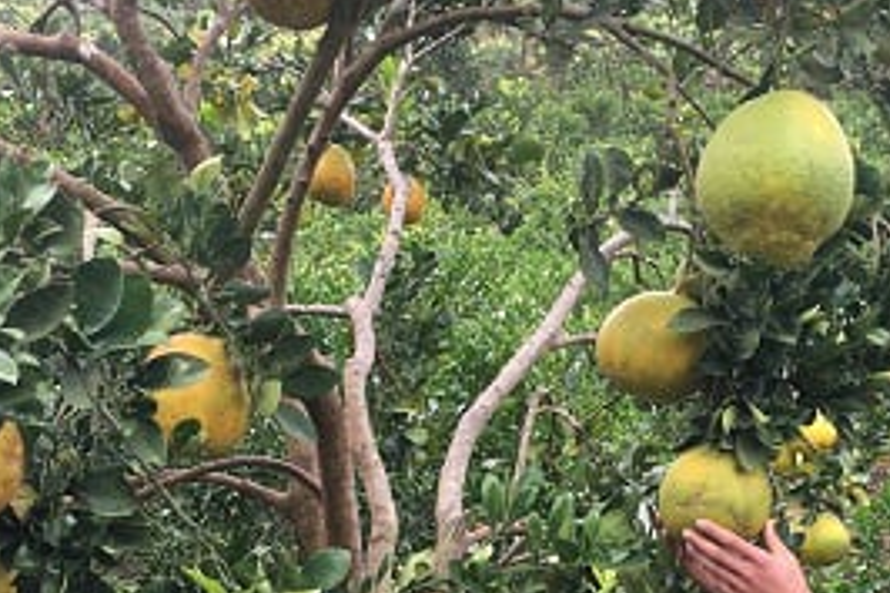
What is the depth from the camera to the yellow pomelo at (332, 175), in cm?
256.0
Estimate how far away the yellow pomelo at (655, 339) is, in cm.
150.1
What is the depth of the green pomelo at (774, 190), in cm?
133.1
